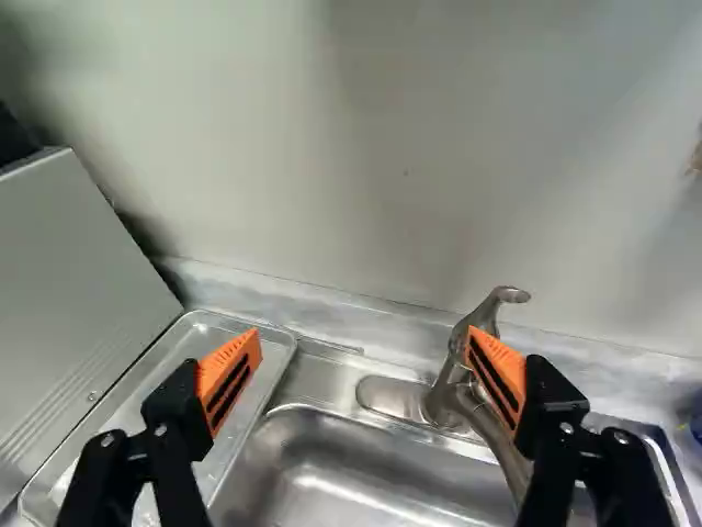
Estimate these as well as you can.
What is the distance between the wall at <384, 165> and point <221, 373>, measured point to point? The wall at <384, 165> and point <221, 373> sit about 23.9 centimeters from each other.
depth check: point <392, 500> beyond point <221, 373>? Yep.
When you look at this photo, can you tell me which of the two, the wall at <384, 165> or point <281, 238>, is positioned farther away from the camera that took it? Depth comparison of the wall at <384, 165> and point <281, 238>: the farther is point <281, 238>.
Estimate depth: point <176, 235>. Measured from the camera, point <176, 235> is 44.7 centimeters away.
Point <501, 187> vs point <90, 467>: is the first one farther from the camera? Yep.
What's the z-distance of point <333, 105> from the camera? The camera's distance to point <333, 105> comes out to 24.8 centimeters.
